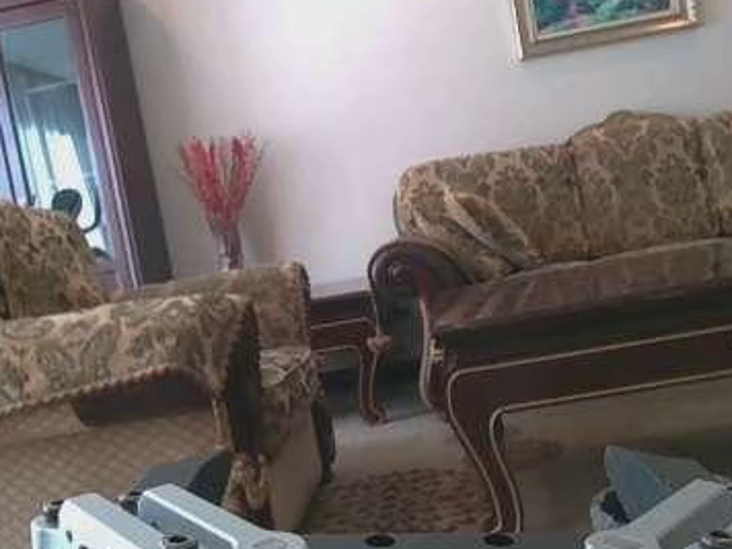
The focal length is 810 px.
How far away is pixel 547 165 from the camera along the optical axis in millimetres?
3364

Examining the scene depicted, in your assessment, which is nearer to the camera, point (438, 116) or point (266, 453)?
point (266, 453)

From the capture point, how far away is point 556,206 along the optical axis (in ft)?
10.93

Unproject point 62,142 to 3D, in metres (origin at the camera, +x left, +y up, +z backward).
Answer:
(1.293, 0.561, -3.473)

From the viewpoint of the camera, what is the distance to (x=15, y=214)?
2.11 m

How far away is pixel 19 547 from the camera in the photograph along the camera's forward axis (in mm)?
1484

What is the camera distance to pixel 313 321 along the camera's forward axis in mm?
2977

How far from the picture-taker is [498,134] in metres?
3.65

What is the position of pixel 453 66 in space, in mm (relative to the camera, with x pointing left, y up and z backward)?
(-395, 935, -3648)

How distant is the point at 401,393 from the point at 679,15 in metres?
2.05

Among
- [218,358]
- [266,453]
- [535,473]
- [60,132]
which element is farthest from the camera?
[60,132]

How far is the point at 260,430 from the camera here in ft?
5.53

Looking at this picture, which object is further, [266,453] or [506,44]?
[506,44]

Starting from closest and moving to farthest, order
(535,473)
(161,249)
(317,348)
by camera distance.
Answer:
1. (535,473)
2. (317,348)
3. (161,249)

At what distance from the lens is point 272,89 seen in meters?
3.73

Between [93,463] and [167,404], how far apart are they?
0.23 m

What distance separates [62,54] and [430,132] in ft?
5.30

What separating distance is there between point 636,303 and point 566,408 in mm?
1143

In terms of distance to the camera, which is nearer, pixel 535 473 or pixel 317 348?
pixel 535 473

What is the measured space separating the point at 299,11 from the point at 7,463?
2.68 m

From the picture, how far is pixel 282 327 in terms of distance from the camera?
7.522ft

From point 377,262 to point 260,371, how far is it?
115.5cm

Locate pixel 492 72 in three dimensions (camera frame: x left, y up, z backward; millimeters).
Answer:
(-569, 904, -3632)
